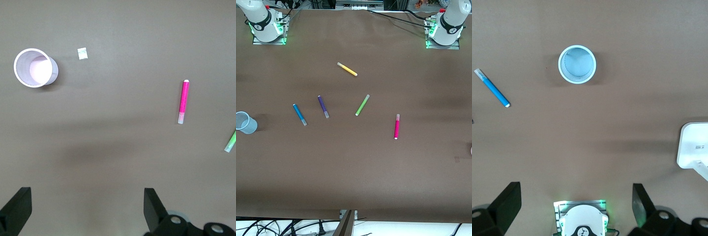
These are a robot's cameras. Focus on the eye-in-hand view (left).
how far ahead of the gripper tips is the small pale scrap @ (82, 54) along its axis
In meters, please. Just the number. 0.383
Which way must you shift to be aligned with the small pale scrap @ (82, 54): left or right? left
